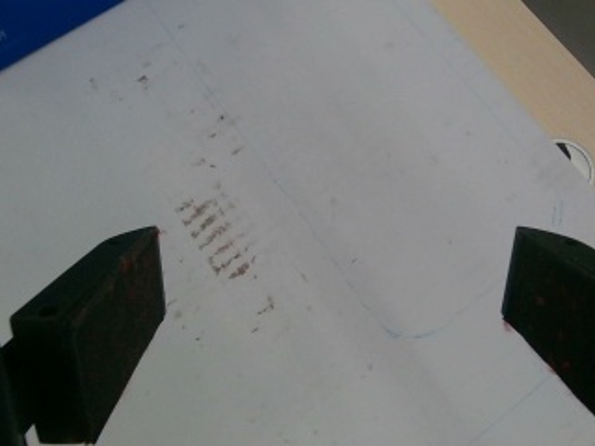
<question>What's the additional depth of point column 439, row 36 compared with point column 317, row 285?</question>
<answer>about 0.048 m</answer>
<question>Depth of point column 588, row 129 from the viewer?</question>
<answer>about 0.355 m</answer>
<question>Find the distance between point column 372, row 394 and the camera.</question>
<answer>about 0.286 m</answer>
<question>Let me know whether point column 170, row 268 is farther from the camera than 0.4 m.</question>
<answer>no</answer>
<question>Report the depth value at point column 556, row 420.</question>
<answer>about 0.285 m</answer>
